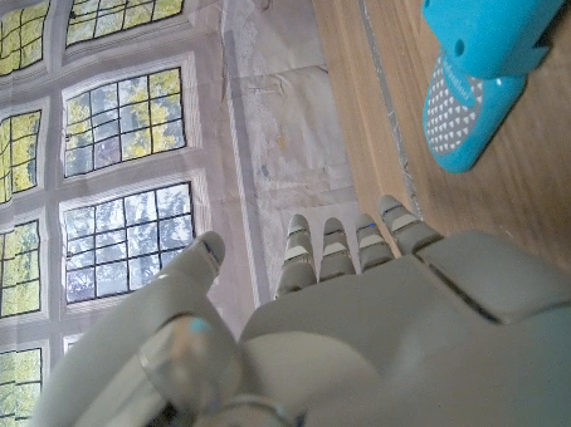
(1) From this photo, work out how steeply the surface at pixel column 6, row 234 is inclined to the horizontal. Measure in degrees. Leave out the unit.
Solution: 77
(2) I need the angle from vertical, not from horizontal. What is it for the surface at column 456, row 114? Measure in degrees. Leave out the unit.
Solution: 86
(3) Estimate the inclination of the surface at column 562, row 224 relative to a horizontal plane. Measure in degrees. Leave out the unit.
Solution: 0
